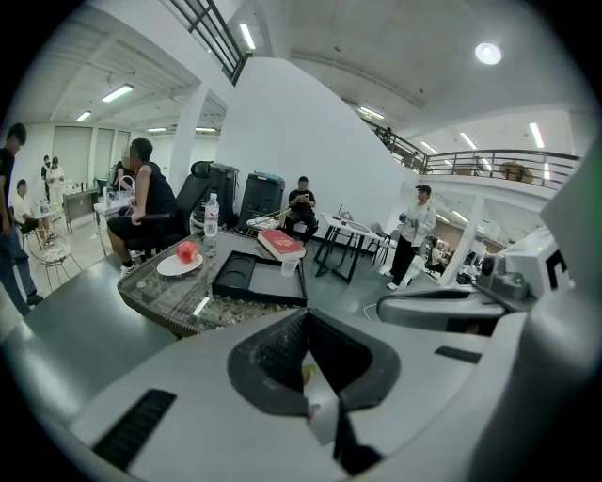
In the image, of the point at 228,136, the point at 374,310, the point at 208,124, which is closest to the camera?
the point at 374,310

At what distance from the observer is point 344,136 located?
2.356 metres

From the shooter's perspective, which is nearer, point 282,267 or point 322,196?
point 282,267

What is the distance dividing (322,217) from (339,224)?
134.5 centimetres

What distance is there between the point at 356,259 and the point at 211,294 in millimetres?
1684

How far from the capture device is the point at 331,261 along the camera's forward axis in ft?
7.620

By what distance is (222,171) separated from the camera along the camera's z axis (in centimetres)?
186.7

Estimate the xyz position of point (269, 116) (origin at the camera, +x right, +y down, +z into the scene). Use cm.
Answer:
(-64.8, -240.2, 219.3)

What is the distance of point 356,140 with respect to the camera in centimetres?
238.4

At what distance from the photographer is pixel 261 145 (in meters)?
2.394

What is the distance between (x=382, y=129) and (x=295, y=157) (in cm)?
362.8

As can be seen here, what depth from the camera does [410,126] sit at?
4.195 metres

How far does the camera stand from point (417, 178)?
4.039m

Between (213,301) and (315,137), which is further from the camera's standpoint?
(315,137)

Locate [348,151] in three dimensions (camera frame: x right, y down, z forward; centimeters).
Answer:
(89.3, -176.1, 246.1)

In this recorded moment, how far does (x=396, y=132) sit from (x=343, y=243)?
21.053 feet

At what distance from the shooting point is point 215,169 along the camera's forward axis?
1.825 metres

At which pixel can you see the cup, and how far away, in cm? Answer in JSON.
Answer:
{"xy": [289, 265], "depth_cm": 54.6}
